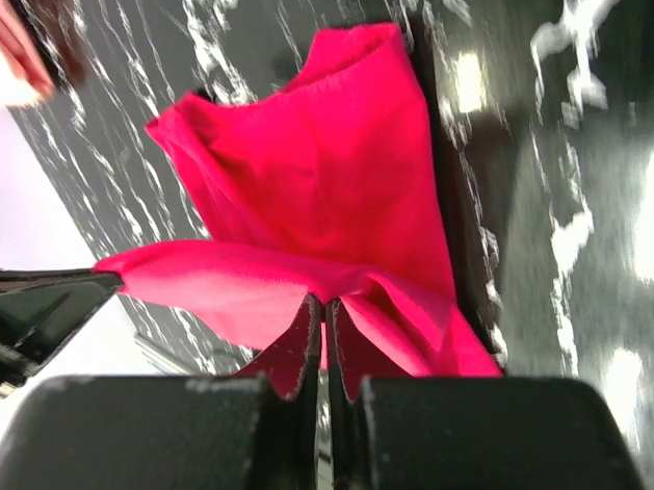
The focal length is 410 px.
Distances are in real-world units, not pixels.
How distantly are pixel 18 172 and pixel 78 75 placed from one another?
0.337 m

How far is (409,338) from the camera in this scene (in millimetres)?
224

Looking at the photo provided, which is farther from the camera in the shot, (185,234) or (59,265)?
(59,265)

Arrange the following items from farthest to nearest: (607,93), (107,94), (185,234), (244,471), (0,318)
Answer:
(185,234) > (107,94) > (0,318) > (607,93) > (244,471)

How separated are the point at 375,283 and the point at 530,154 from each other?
9.7cm

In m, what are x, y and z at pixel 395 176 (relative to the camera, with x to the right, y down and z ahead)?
(0.037, -0.037, 0.219)

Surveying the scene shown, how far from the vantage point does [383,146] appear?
214 millimetres

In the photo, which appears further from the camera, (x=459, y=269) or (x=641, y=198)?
(x=459, y=269)

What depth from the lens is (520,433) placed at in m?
0.031

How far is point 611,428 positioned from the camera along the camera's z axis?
0.031 meters

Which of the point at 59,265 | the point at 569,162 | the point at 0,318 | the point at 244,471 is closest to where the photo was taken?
the point at 244,471

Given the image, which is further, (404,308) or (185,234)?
(185,234)

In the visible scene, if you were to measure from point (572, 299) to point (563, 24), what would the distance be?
0.414 feet

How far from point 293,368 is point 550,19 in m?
0.158

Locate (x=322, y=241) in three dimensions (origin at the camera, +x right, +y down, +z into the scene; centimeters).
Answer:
(-0.3, -0.2, 26.8)

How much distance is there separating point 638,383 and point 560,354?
0.036 meters

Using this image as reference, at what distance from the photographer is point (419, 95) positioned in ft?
0.629

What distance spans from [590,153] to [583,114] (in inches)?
0.64

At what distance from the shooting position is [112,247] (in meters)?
0.616

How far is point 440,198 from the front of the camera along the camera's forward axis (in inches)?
8.69

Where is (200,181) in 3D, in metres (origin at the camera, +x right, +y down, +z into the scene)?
(-0.104, -0.052, 0.335)

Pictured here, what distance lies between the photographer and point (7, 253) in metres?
0.645

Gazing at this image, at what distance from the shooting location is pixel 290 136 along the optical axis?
0.252m
